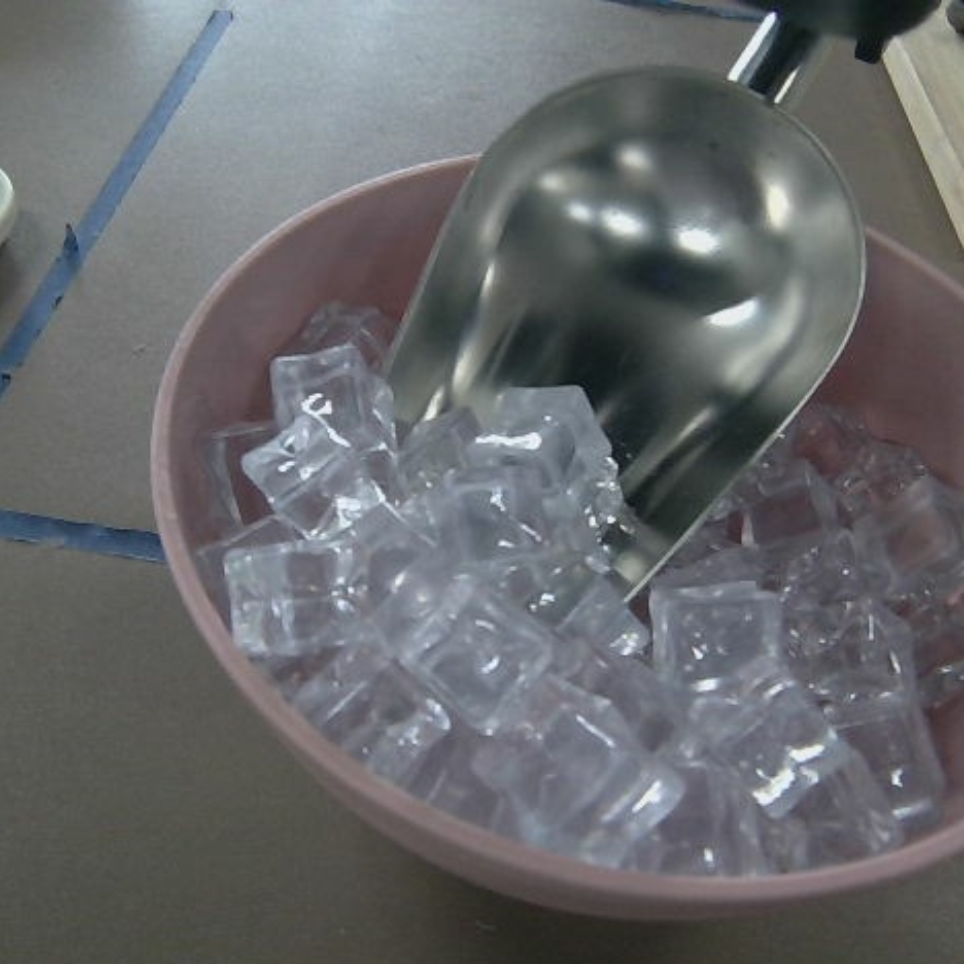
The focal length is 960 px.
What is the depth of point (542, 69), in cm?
47.4
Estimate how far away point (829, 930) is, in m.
0.24
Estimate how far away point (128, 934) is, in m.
0.22
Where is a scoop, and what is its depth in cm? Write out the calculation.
Position in the image: (649, 248)
Endpoints: (497, 142), (816, 384)
Span in the image = sqrt((816 - 497)^2 + (384 - 142)^2) = 400 px
True span ≈ 9.8 cm
Distance = focal length * true span / span in the image = 960 * 9.8 / 400 = 23.5 cm
